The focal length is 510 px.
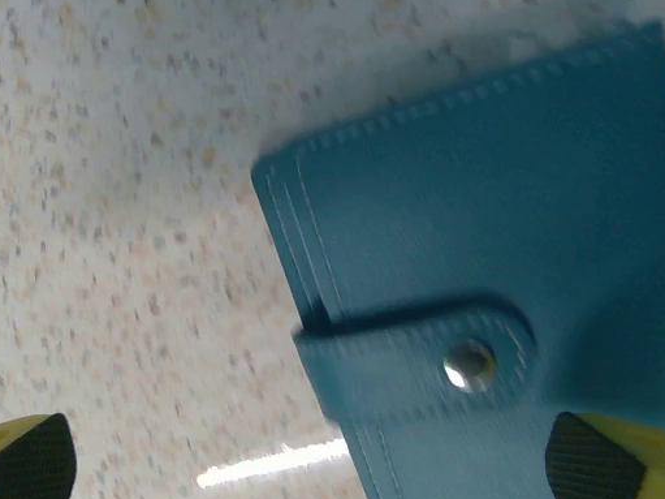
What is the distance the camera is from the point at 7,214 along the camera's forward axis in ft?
0.447

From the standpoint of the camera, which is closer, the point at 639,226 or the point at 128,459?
the point at 639,226

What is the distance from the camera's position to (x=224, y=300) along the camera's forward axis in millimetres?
131

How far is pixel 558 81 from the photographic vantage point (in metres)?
0.092

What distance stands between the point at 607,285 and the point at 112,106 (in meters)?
0.116

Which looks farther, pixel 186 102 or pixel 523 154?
pixel 186 102

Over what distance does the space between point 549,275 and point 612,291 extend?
0.038ft

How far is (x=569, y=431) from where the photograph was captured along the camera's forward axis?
0.289 ft

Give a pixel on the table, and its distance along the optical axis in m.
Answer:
(80,193), 0.130 m

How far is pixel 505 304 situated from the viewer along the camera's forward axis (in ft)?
0.332

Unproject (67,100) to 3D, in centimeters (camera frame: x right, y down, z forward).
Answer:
(-6.7, -3.7, 12.4)

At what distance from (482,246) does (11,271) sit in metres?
0.129

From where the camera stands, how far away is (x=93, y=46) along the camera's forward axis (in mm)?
119

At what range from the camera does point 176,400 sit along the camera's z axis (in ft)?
0.468

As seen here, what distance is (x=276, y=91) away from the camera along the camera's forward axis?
4.49 inches

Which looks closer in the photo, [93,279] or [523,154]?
[523,154]

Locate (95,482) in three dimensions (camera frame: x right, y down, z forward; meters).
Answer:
(-0.076, 0.075, 0.158)

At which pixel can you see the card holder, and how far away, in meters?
[496, 310], 0.101 meters
